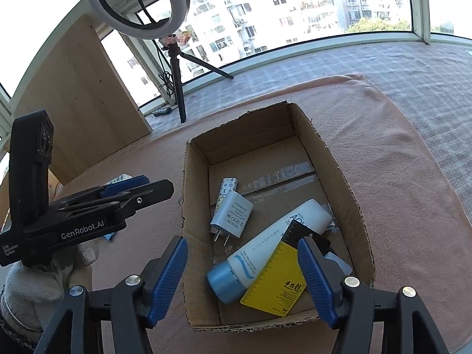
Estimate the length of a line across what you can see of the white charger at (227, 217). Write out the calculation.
Physical span ≈ 3.9 cm
Edge pixels: (215, 212), (244, 225)
Span in the image = sqrt((244 - 215)^2 + (225 - 212)^2) = 32 px
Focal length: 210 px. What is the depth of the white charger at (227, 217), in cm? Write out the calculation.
Depth = focal length * physical span / span in the image = 210 * 3.9 / 32 = 25.6 cm
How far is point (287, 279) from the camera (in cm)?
17.9
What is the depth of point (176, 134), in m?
0.454
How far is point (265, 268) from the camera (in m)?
0.179
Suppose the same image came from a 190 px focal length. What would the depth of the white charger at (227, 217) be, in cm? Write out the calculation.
Depth = focal length * physical span / span in the image = 190 * 3.9 / 32 = 23.2 cm
